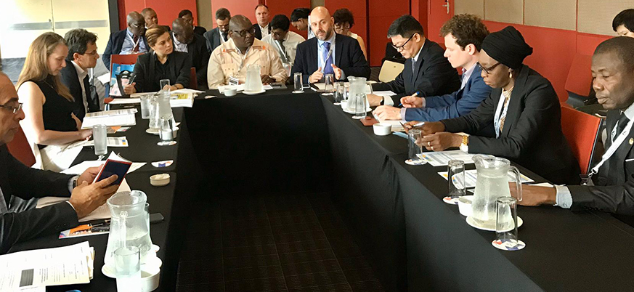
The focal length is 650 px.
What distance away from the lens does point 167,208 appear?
7.79 ft

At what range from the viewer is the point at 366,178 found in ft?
11.9

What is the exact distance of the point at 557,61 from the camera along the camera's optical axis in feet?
21.9

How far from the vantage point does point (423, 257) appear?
262 centimetres

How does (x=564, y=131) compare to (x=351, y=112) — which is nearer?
(x=564, y=131)

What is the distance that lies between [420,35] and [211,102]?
1.68 metres

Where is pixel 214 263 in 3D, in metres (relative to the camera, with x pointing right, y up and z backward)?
(-0.62, -0.71, -3.88)

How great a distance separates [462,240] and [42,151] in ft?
9.17

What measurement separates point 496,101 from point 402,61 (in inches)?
131

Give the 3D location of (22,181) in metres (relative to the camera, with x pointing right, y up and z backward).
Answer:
(-1.23, -0.15, -2.69)

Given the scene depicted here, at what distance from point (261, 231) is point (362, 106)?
1131mm

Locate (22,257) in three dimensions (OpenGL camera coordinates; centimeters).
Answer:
(-87, -33, -189)

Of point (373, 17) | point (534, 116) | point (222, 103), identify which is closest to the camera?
point (534, 116)

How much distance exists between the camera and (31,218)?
2070 millimetres

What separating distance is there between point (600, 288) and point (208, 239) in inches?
121

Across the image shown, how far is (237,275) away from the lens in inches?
145

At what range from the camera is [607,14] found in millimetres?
5663

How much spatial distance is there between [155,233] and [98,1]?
381 inches

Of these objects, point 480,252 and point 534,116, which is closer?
point 480,252

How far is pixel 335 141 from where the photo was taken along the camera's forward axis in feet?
15.2

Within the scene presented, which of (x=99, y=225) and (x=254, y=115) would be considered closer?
(x=99, y=225)

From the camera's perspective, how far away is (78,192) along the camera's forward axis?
7.35 ft

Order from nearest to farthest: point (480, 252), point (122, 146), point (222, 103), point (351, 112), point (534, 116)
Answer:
point (480, 252)
point (534, 116)
point (122, 146)
point (351, 112)
point (222, 103)
